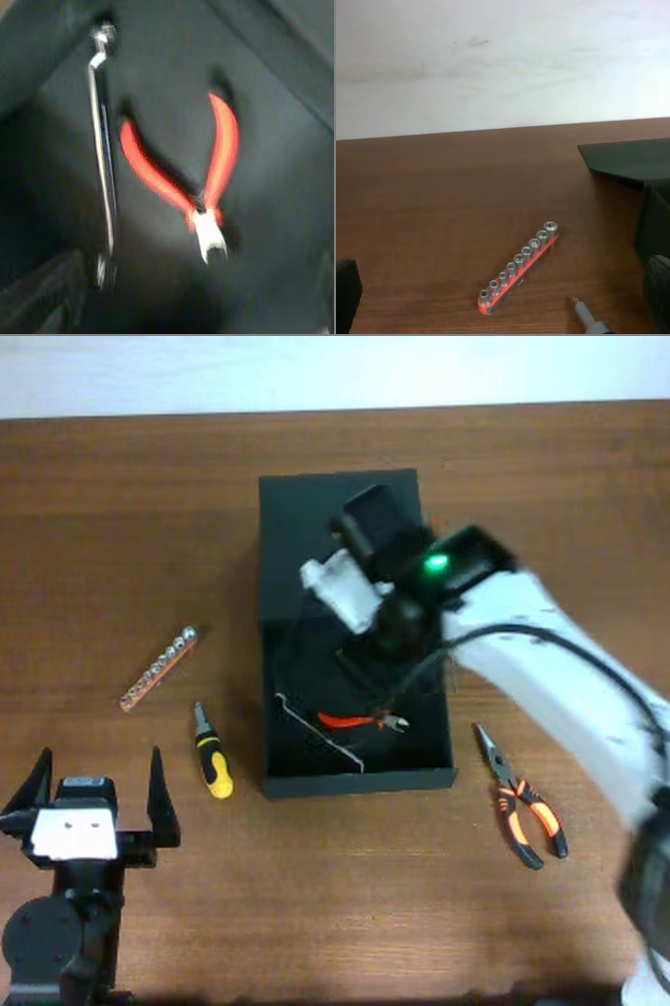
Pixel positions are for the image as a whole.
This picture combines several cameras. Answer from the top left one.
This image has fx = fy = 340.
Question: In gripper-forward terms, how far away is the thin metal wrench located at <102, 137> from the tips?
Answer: 5.0in

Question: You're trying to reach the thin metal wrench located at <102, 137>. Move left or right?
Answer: left

